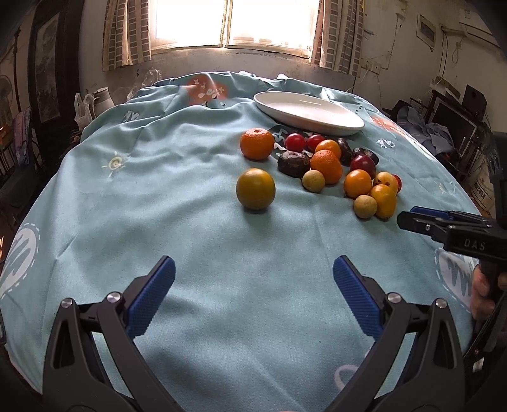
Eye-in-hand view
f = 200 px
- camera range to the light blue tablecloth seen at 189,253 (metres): 0.149
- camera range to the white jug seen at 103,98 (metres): 0.645
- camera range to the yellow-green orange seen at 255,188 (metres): 0.175
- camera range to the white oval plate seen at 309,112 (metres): 0.431
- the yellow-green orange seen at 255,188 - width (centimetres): 3.7
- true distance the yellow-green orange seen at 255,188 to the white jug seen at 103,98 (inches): 39.7
